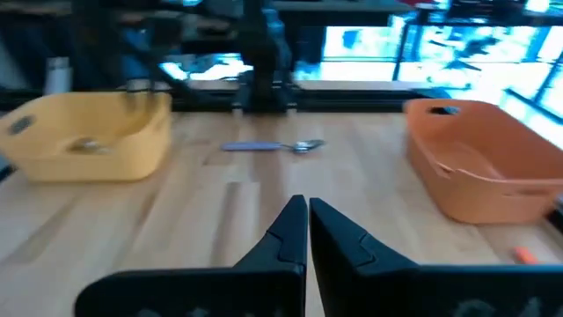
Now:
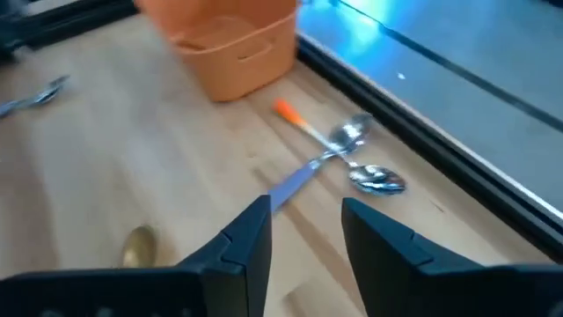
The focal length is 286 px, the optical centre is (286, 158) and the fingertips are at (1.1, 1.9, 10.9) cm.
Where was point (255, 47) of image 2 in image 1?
[524, 192]
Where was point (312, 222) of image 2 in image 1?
out of view
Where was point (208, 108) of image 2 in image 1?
[437, 218]
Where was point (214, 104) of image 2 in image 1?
[445, 218]
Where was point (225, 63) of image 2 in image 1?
[489, 193]
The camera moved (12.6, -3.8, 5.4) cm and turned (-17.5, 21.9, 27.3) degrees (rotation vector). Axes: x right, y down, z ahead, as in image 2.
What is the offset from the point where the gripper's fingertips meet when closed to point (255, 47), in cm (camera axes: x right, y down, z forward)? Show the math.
Same point in image 1: (524, 192)
Lens distortion: small
Corrected for the turn = (524, 192) rotated by (17.5, -21.9, -27.3) degrees = (361, 33)
Disparity in x = 361 - 255 = 106 px
Pixels from centre = 361 - 286 = 75 px
Depth = (focal length * move right - pixels from centre * move ahead) / disparity = (286 * 12.6 - 75 * 5.4) / 106 = (3603.6 - 405) / 106 = 3198.6 / 106 = 30.2 cm
Right of the camera: about -3.3 cm
Down from the camera: about -11.9 cm
Offset = (right, down, depth) - fingertips = (-3.3, -11.9, 30.2) - (1.1, 1.9, 10.9) = (-4.4, -13.8, 19.3) cm
Between the fingers? no
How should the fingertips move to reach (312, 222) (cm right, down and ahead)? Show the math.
Same point in image 1: out of view, so can't triangulate
Depth: about 24.6 cm
Right of the camera = (x - centre x) * depth / focal length = (312 - 286) * 24.6 / 286 = 2.2 cm
Down from the camera = (y - centre y) * depth / focal length = (222 - 158) * 24.6 / 286 = 5.5 cm
Offset = (right, down, depth) - fingertips = (2.2, 5.5, 24.6) - (1.1, 1.9, 10.9) = (1.1, 3.6, 13.7) cm
Between the fingers? no
